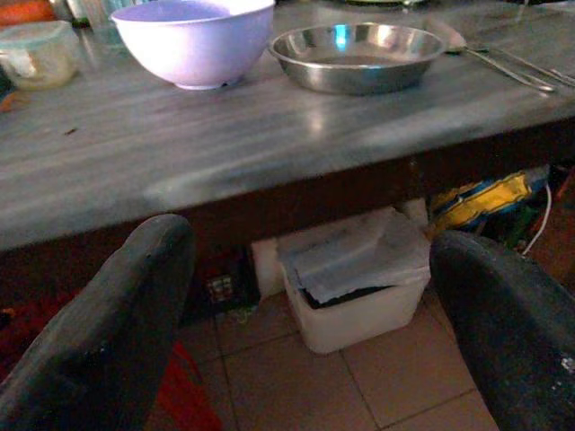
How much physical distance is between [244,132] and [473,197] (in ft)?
2.397

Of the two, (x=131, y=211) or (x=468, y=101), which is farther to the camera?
(x=468, y=101)

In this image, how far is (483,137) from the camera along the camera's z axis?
252 millimetres

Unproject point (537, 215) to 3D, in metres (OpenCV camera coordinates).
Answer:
(0.594, -0.002, 0.867)

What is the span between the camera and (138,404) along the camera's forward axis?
0.067m

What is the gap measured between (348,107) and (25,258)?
0.237 m

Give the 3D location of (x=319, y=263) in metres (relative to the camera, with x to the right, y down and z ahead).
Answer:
(0.061, 0.098, 0.765)

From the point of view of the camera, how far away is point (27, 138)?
0.276 metres

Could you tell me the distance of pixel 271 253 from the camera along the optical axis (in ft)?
2.934

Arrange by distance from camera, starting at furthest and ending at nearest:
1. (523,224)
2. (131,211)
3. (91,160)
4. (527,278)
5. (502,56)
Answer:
(523,224) → (502,56) → (91,160) → (131,211) → (527,278)

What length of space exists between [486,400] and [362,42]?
351mm

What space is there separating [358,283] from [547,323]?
0.691 m

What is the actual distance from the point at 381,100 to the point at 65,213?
238mm

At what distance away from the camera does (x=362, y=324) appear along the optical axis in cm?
82.4

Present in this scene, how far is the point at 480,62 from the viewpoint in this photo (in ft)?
1.163

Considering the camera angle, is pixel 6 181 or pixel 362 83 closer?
pixel 6 181

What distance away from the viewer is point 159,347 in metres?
0.076

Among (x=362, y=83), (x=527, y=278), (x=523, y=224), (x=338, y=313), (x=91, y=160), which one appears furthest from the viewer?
(x=523, y=224)

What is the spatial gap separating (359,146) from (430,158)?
49 mm

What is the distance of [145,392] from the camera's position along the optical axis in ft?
0.228

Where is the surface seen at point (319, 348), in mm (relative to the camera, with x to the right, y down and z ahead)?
(70, 315, 868)

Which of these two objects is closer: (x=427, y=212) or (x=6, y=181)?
(x=6, y=181)

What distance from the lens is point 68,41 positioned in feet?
1.176
